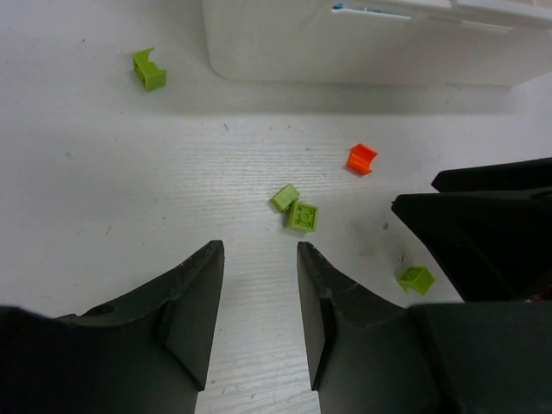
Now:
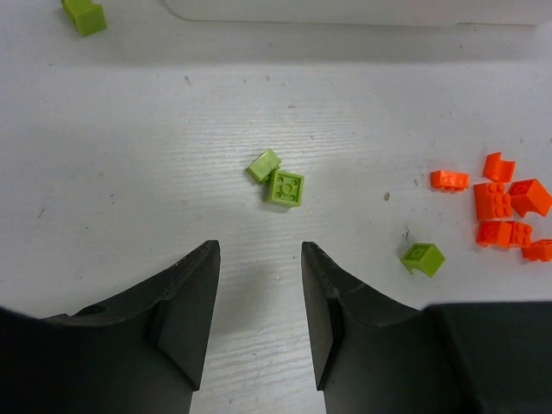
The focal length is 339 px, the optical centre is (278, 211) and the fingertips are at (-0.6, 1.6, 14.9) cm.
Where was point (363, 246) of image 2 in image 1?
[366, 267]
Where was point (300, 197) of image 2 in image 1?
[315, 224]
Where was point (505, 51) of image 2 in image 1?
[485, 106]
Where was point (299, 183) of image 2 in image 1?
[314, 213]
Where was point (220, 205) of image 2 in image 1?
[248, 229]
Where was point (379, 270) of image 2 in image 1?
[378, 288]
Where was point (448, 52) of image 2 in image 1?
[437, 106]
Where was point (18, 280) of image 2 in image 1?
[88, 285]
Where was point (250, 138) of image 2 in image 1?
[274, 174]
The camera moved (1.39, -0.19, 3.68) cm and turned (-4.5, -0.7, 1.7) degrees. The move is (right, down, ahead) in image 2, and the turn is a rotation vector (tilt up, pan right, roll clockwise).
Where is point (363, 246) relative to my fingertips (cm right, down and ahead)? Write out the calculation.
In image 1: (366, 267)
Lens distortion: small
Without the rotation = (366, 267) rotated by (4.5, 0.7, -1.7) degrees = (371, 237)
Disparity in y = 237 - 246 = -9 px, too small to triangulate
Depth by eye ≈ 19.8 cm
Right of the camera = (x - centre x) × depth / focal length = (363 - 278) × 19.8 / 339 = 5.0 cm
Down from the camera = (y - centre y) × depth / focal length = (246 - 211) × 19.8 / 339 = 2.0 cm
From the fingertips = (right, down, depth) - fingertips = (5.0, 2.0, 19.8) - (-0.6, 1.6, 14.9) = (5.6, 0.4, 4.9) cm
Between the fingers? no
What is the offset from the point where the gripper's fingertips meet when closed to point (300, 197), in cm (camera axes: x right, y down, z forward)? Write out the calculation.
In image 1: (315, 224)
Lens distortion: small
Without the rotation = (315, 224) rotated by (4.5, 0.7, -1.7) degrees = (319, 196)
Disparity in x = 319 - 300 = 19 px
Pixels from centre = 319 - 278 = 41 px
Depth = (focal length × move right - pixels from centre × move ahead) / disparity = (339 × 1.39 - 41 × 3.68) / 19 = (471.21 - 150.88) / 19 = 320.33 / 19 = 16.9 cm
Right of the camera = (x - centre x) × depth / focal length = (300 - 278) × 16.9 / 339 = 1.1 cm
Down from the camera = (y - centre y) × depth / focal length = (197 - 211) × 16.9 / 339 = -0.7 cm
From the fingertips = (right, down, depth) - fingertips = (1.1, -0.7, 16.9) - (-0.6, 1.6, 14.9) = (1.7, -2.3, 2.0) cm
Between the fingers? no
